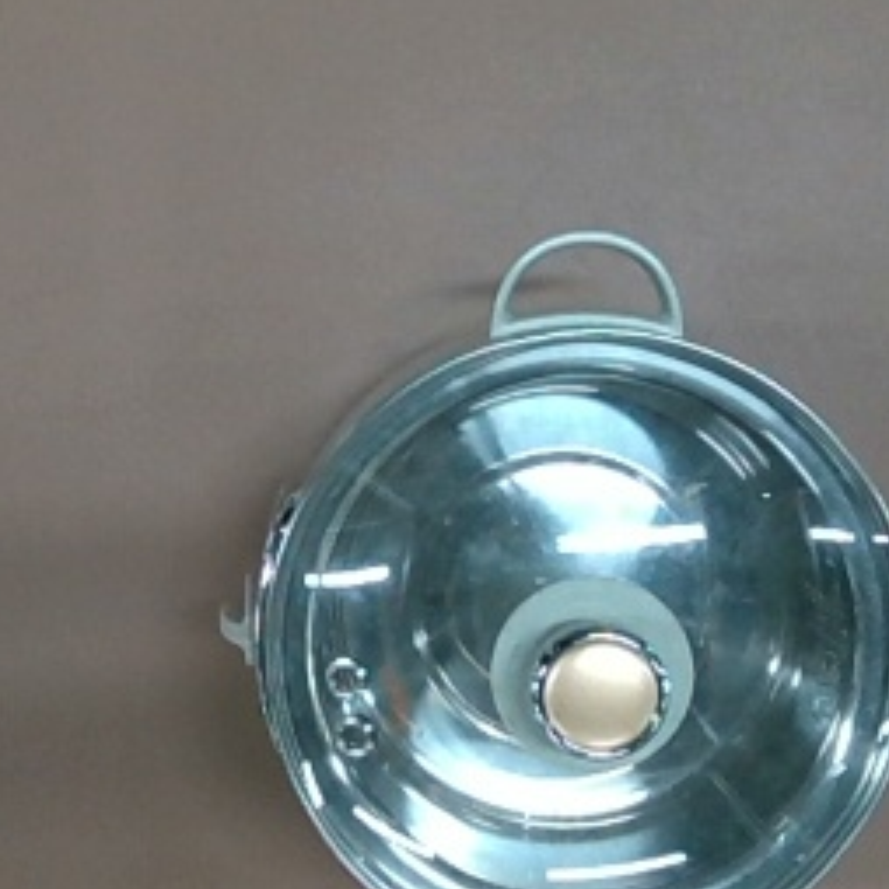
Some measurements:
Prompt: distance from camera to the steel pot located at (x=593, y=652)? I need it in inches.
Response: 17.9 in

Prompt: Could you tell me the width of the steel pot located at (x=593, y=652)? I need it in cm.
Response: 24.2 cm

